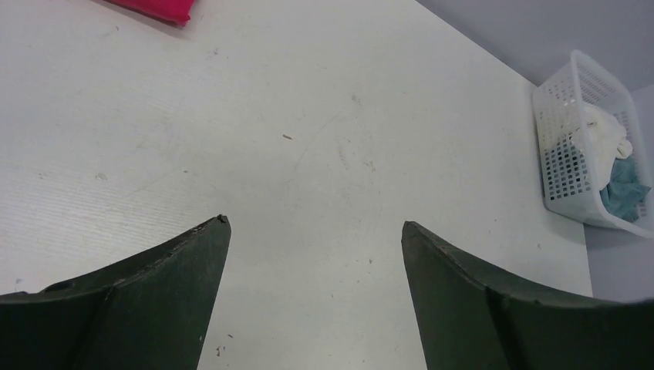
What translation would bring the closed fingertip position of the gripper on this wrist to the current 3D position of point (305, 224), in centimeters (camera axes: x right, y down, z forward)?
(-1.7, 2.4, 23.8)

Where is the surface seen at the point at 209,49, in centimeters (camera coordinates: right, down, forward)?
(-13.2, -15.9, 37.7)

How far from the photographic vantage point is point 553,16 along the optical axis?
2.007 feet

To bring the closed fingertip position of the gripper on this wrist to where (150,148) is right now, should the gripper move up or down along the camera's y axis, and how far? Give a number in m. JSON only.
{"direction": "up", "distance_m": 0.057}

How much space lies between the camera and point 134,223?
0.988ft

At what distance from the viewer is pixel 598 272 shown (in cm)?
72.2

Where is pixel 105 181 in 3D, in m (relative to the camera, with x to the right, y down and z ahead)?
(-0.197, -0.007, 0.296)

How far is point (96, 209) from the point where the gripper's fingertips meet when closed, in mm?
239

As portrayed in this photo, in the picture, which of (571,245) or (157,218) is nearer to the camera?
(157,218)

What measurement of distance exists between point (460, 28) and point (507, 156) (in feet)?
0.891

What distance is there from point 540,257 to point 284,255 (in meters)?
0.513

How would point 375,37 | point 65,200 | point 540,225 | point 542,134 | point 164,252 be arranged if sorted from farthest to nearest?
point 542,134, point 540,225, point 375,37, point 65,200, point 164,252

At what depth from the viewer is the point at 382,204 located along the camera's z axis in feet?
1.485

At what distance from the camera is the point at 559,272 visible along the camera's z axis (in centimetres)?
63.6

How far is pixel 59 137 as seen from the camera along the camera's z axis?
0.287m

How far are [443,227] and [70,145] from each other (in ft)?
1.522

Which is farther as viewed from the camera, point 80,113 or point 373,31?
point 373,31

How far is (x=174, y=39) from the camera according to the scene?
359mm

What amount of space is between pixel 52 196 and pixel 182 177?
10.3cm

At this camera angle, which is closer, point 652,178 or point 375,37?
point 375,37

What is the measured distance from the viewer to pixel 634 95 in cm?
76.7

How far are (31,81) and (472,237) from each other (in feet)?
1.881

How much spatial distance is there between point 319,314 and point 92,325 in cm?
32.7

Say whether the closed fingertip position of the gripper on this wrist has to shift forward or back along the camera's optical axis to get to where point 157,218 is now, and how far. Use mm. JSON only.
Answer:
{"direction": "forward", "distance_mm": 162}

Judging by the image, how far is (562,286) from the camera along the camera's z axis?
631 millimetres

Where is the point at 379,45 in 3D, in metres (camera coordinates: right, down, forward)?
(0.085, -0.227, 0.524)

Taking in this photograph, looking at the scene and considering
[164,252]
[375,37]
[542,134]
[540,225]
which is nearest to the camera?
[164,252]
